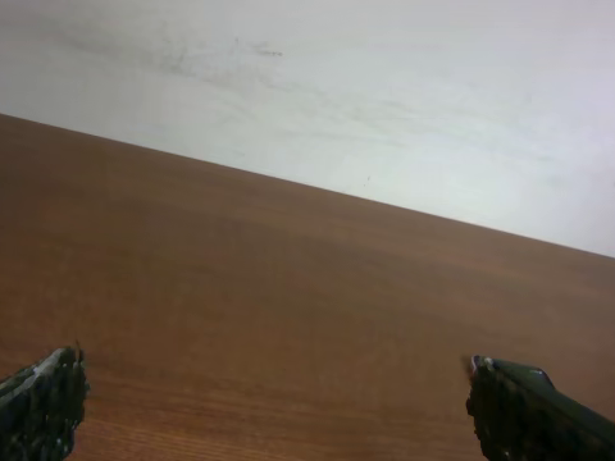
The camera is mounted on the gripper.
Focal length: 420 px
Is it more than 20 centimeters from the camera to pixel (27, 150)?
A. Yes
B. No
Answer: A. Yes
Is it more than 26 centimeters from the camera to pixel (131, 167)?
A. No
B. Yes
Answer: B. Yes
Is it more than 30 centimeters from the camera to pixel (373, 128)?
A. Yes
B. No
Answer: A. Yes
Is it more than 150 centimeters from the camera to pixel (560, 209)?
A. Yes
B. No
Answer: B. No
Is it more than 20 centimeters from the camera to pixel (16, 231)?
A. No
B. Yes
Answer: B. Yes
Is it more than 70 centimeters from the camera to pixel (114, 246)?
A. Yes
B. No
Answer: B. No
